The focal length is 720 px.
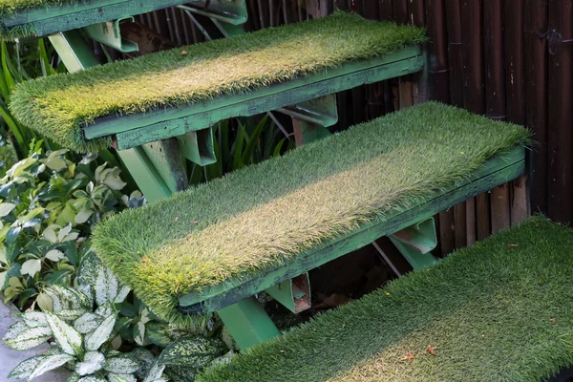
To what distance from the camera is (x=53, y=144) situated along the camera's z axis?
3.33m

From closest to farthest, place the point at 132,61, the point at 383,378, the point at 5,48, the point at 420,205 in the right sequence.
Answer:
the point at 383,378, the point at 420,205, the point at 132,61, the point at 5,48

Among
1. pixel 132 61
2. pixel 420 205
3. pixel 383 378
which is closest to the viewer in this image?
pixel 383 378

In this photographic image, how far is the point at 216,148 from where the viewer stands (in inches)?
111

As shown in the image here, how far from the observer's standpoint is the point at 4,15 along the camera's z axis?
2.17 metres

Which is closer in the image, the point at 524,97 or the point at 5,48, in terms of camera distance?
the point at 524,97

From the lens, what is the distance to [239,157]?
9.20ft

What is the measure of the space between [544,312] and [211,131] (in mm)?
994

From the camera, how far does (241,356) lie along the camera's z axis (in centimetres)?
170

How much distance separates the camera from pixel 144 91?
6.49 feet

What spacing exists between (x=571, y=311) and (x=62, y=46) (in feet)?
5.82

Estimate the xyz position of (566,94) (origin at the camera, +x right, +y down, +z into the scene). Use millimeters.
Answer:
(736, -255, 1903)

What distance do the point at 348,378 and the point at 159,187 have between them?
83 centimetres

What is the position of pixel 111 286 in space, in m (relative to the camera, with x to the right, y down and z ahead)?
(-0.57, 0.31, 2.37)

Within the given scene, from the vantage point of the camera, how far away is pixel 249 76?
2025 mm

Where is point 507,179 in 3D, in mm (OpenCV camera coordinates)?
(624, -34, 2045)

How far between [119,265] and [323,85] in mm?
852

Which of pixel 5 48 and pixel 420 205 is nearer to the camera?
pixel 420 205

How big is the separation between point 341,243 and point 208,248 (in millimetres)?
322

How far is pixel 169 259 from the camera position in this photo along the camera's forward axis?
161cm

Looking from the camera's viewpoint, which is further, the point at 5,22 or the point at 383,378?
the point at 5,22

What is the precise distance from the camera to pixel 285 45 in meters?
2.32

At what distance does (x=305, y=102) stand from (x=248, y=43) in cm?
27
